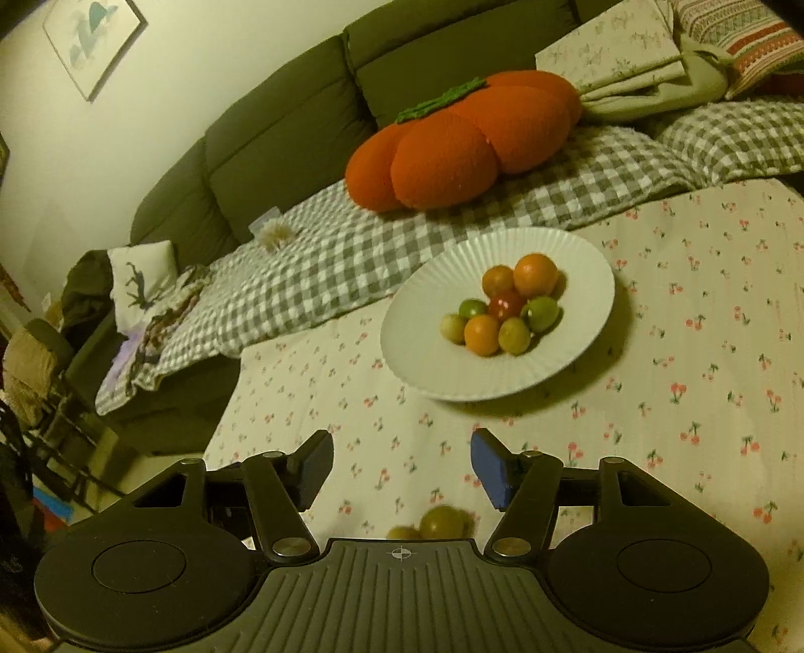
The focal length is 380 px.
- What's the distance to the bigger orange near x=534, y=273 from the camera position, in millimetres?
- approximately 291 mm
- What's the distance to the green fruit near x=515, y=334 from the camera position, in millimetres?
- approximately 273 mm
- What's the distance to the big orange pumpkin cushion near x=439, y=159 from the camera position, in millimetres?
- approximately 370 mm
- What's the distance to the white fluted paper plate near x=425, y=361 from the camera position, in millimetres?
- approximately 314 mm
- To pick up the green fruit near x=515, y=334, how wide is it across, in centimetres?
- approximately 2.6 cm
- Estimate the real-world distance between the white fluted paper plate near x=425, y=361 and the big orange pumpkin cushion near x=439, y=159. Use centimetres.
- approximately 22.3 cm
